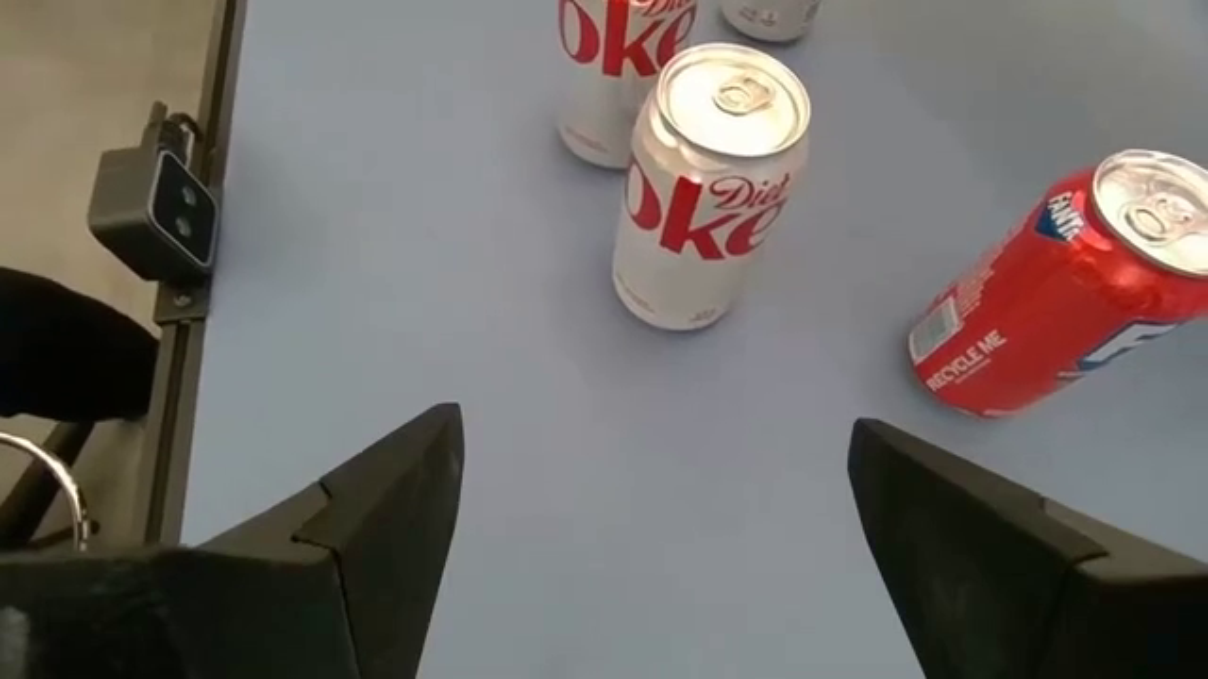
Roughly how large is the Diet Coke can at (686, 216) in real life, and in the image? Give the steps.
Real span: about 12.4 cm
Opposite edges: (640, 316), (762, 53)
Span in the image = sqrt((762 - 640)^2 + (316 - 53)^2) = 290 px
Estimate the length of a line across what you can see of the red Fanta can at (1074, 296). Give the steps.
Real span: about 6.3 cm
Opposite edges: (1031, 213), (1108, 362)
Span in the image = sqrt((1108 - 1031)^2 + (362 - 213)^2) = 168 px
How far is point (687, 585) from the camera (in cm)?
25.2
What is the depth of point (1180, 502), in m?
0.283
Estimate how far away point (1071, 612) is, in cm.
6.3
